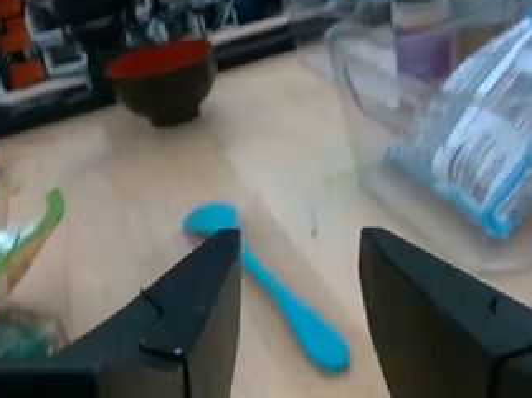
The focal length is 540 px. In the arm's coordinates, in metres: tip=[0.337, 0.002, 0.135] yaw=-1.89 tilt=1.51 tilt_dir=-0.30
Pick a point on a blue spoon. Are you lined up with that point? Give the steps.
Blue spoon: at (213, 217)
Where the gripper would land if lowered straight down: below the image
Error right in the image ≈ -0.061 m
Error up in the image ≈ 0.220 m
Image right, in the arm's axes = (cos(yaw), sin(yaw)) = (cos(-1.89), sin(-1.89)) = (-0.314, -0.949)
Image up, in the arm's axes = (-sin(yaw), cos(yaw)) = (0.949, -0.314)
Move = error right × image right + error up × image up = -0.061 × (-0.314, -0.949) + 0.220 × (0.949, -0.314) = (0.228, -0.011) m
Goal = tip + move = (0.337, 0.002) + (0.228, -0.011) = (0.565, -0.009) m
Distance to move = √(0.228² + (-0.011)²) = 0.228 m
Lined up (within 0.02 m)? 0.228 ≥ 0.02, so no
